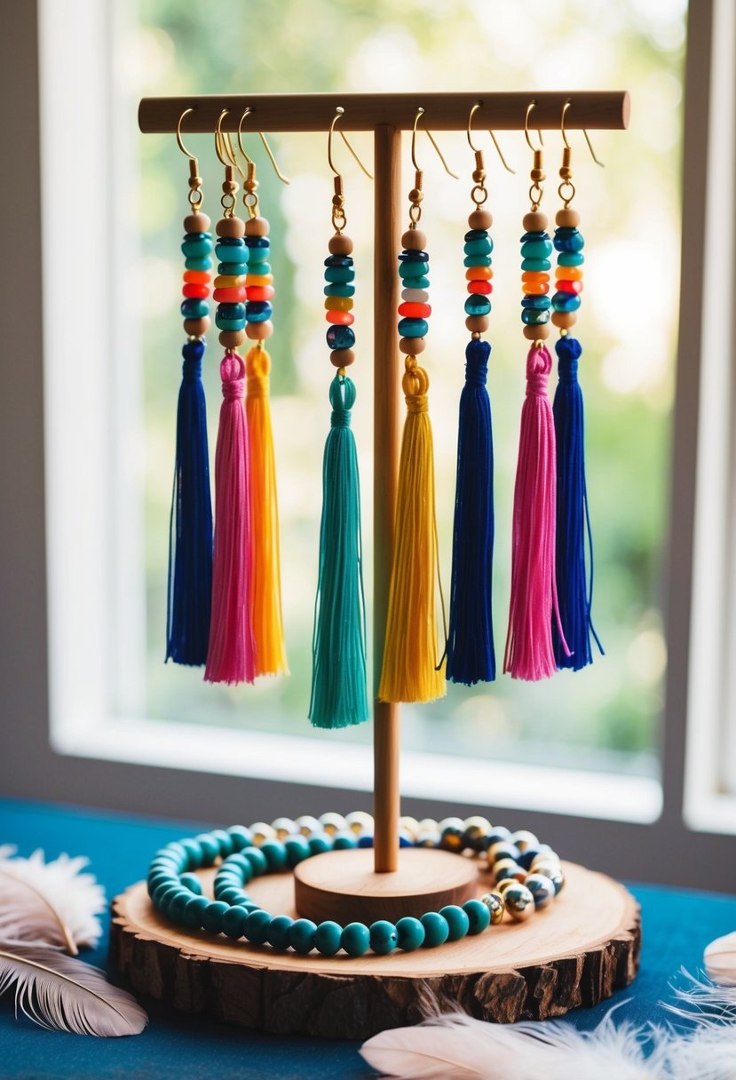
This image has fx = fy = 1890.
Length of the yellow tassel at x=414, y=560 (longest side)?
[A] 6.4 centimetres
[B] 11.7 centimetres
A
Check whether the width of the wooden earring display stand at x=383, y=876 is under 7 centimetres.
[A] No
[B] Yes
A
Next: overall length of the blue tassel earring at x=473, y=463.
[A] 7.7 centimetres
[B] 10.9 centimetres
B
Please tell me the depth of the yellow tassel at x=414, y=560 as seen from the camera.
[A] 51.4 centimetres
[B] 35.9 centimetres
B
